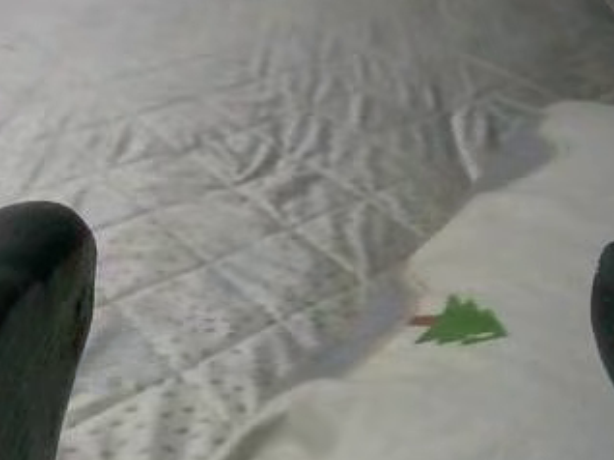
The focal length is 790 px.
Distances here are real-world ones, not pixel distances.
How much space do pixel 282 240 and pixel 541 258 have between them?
1.003ft

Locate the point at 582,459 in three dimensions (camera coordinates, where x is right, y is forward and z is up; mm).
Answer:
(126, 363, -104)

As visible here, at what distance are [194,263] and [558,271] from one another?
34.0 centimetres

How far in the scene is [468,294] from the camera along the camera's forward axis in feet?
1.500

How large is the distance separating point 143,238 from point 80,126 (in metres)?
0.224

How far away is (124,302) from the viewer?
0.649m

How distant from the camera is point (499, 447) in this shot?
1.224ft

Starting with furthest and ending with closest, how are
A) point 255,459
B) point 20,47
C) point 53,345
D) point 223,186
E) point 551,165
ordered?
point 20,47 → point 223,186 → point 551,165 → point 255,459 → point 53,345

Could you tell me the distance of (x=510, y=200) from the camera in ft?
1.772

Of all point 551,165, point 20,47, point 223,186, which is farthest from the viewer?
point 20,47

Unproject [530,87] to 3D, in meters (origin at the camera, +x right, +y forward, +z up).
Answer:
(0.288, 1.011, 0.182)

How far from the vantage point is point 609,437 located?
36.9 cm

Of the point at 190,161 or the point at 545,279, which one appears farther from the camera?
the point at 190,161

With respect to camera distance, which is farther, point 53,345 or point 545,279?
point 545,279

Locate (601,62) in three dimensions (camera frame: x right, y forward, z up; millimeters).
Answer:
(407, 1085, 231)

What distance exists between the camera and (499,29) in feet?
3.804

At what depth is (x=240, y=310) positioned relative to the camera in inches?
25.65

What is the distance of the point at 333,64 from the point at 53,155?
39.9 centimetres

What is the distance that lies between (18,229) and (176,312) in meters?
0.563

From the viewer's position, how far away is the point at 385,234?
746mm

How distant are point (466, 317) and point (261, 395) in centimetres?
19.8

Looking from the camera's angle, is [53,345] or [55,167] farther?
[55,167]

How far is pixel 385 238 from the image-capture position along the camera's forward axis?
2.428 ft
